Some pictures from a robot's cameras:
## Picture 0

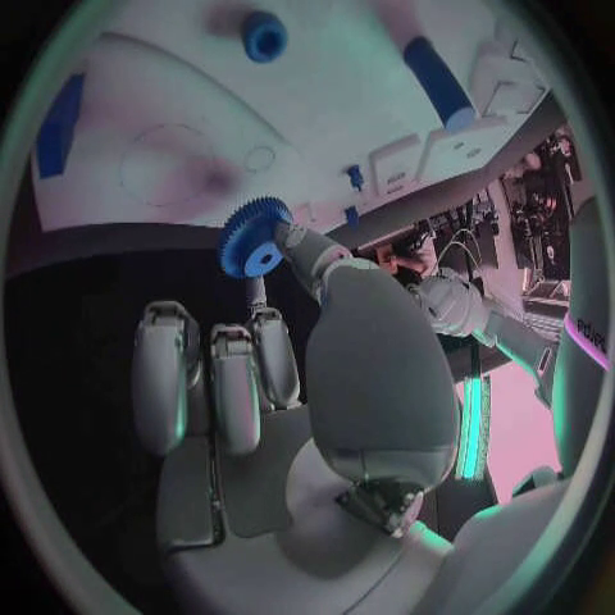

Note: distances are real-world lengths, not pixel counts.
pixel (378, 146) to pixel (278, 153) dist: 3.8 inches
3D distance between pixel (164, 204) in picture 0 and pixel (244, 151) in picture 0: 2.7 inches
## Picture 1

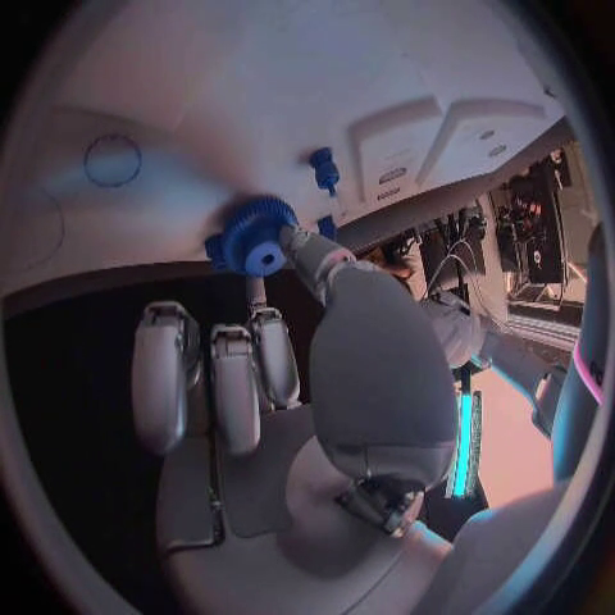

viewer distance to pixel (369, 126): 2.6 inches
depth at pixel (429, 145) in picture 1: 3.3 inches
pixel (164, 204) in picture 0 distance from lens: 3.8 inches
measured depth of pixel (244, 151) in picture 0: 3.6 inches
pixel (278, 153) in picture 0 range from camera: 4.1 inches
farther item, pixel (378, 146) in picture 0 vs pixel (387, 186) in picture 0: pixel (387, 186) in picture 0
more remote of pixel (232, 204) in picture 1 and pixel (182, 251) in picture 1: pixel (182, 251) in picture 1
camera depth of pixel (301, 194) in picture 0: 6.9 inches
